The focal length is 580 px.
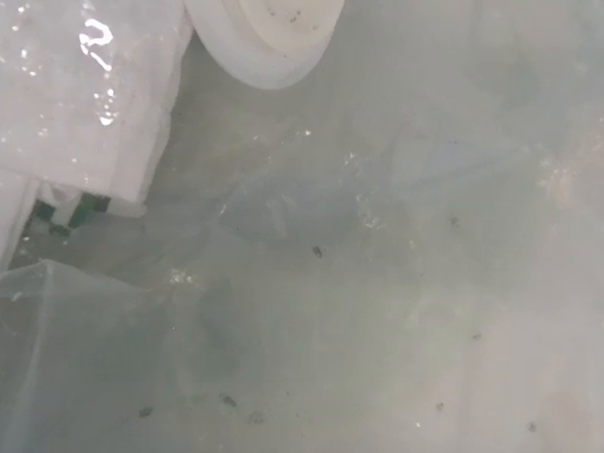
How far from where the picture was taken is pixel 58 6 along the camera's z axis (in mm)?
93

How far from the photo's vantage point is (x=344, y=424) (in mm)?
151

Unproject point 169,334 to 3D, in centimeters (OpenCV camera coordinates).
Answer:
(-3.2, 2.5, 14.2)

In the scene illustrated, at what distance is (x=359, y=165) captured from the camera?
0.168m

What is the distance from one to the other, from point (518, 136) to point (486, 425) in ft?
0.276

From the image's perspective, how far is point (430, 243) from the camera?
0.540 feet

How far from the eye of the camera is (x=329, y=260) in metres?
0.158

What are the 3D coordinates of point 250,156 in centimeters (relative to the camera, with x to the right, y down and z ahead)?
(-1.4, -1.8, 16.0)

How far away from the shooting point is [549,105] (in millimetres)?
190

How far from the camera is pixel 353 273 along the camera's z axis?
16.0 centimetres

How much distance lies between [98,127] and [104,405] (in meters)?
0.065

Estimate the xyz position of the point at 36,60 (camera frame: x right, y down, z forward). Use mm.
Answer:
(-43, -25, 93)

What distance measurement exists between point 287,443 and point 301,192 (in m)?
0.061

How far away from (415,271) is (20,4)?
113mm

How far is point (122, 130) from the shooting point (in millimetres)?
106

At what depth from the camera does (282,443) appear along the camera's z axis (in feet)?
0.480
